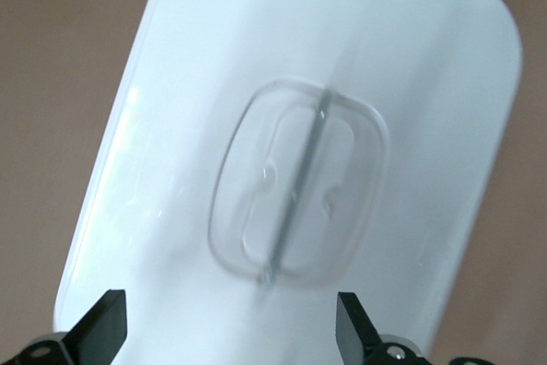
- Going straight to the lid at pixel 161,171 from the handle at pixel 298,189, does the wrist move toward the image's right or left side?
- left
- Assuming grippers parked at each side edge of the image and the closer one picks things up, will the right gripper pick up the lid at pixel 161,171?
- no
